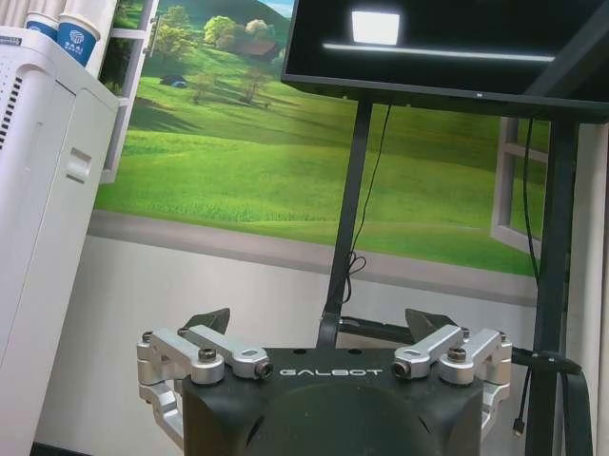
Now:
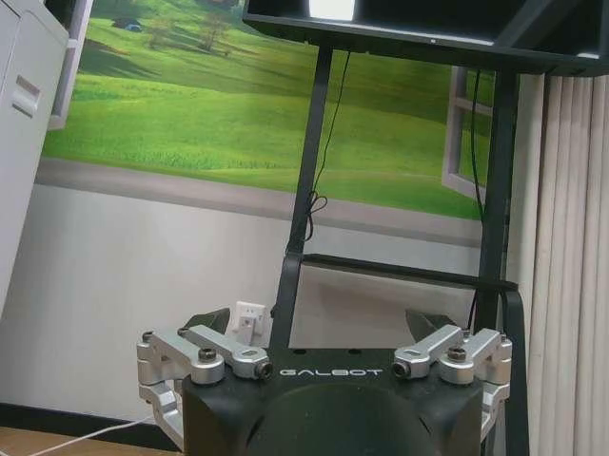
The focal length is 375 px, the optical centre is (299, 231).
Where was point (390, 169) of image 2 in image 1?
[434, 221]
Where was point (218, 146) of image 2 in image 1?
[257, 198]
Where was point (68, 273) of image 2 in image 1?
[114, 322]
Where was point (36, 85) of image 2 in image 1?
[88, 152]
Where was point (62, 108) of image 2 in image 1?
[113, 163]
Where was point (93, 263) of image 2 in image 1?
[137, 313]
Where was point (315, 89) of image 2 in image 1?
[355, 142]
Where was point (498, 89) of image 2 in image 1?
[553, 138]
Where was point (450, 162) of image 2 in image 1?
[500, 214]
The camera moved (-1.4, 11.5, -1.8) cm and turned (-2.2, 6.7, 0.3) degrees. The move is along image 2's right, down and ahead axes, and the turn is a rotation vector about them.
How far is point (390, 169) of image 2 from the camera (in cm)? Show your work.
Match in image 1: (434, 221)
Lens distortion: small
Corrected for the turn = (434, 221) rotated by (2.2, -6.7, -0.3) degrees = (386, 207)
Disparity in y = 207 − 169 = 38 px
Pixels from centre = 207 − 231 = -24 px
Depth = (focal length × move down − pixels from centre × move ahead) ÷ disparity = (375 × 11.5 − (-24) × (-1.8)) ÷ 38 = (4312.5 − 43.2) ÷ 38 = 4269.3 ÷ 38 = 112.4 cm
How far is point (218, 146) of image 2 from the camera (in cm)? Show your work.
Match in image 1: (257, 198)
Lens distortion: small
Corrected for the turn = (257, 198) rotated by (2.2, -6.7, -0.3) degrees = (211, 183)
Disparity in y = 183 − 146 = 37 px
Pixels from centre = 183 − 231 = -48 px
Depth = (focal length × move down − pixels from centre × move ahead) ÷ disparity = (375 × 11.5 − (-48) × (-1.8)) ÷ 37 = (4312.5 − 86.4) ÷ 37 = 4226.1 ÷ 37 = 114.2 cm
